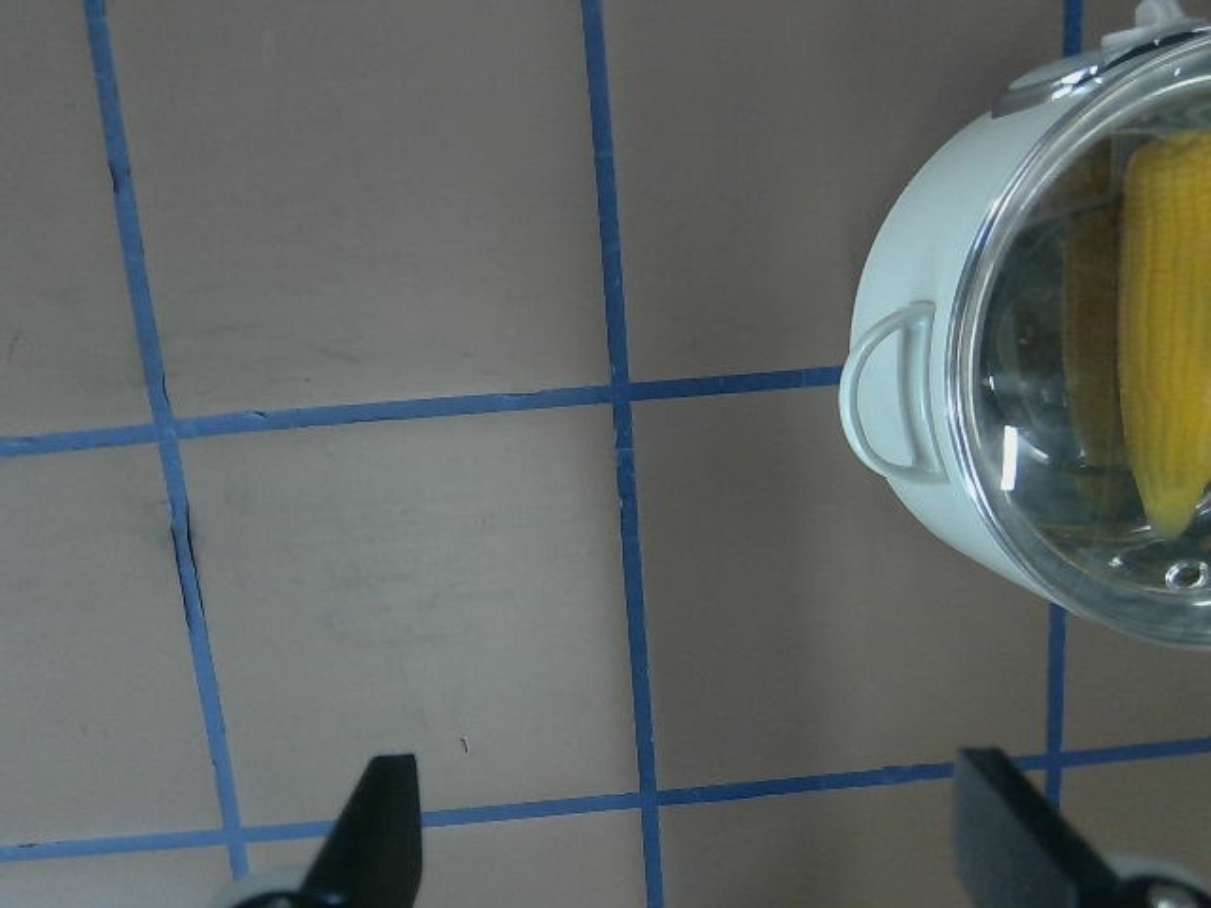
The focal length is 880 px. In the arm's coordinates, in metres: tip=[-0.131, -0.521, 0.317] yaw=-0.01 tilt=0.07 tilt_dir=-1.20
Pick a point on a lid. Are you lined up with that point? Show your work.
Lid: at (1079, 383)
Going straight down, the gripper lands at: (617, 463)
Gap right in the picture ≈ 0.221 m
Gap up in the picture ≈ 0.044 m
Picture right, in the arm's axes = (cos(yaw), sin(yaw)) = (cos(-0.01), sin(-0.01)) = (1.000, -0.010)
Picture up, in the arm's axes = (-sin(yaw), cos(yaw)) = (0.010, 1.000)
Move = gap right × picture right + gap up × picture up = 0.221 × (1.000, -0.010) + 0.044 × (0.010, 1.000) = (0.221, 0.042) m
Target = tip + move = (-0.131, -0.521) + (0.221, 0.042) = (0.090, -0.479) m
Length of the move = √(0.221² + 0.042²) = 0.225 m
Lined up (within 0.02 m)? 0.225 ≥ 0.02, so no
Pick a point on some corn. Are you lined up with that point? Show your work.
Corn: at (1166, 190)
Going straight down, the gripper lands at: (617, 463)
Gap right in the picture ≈ 0.231 m
Gap up in the picture ≈ 0.129 m
Picture right, in the arm's axes = (cos(yaw), sin(yaw)) = (cos(-0.01), sin(-0.01)) = (1.000, -0.010)
Picture up, in the arm's axes = (-sin(yaw), cos(yaw)) = (0.010, 1.000)
Move = gap right × picture right + gap up × picture up = 0.231 × (1.000, -0.010) + 0.129 × (0.010, 1.000) = (0.232, 0.127) m
Target = tip + move = (-0.131, -0.521) + (0.232, 0.127) = (0.101, -0.394) m
Length of the move = √(0.232² + 0.127²) = 0.264 m
Lined up (within 0.02 m)? 0.264 ≥ 0.02, so no
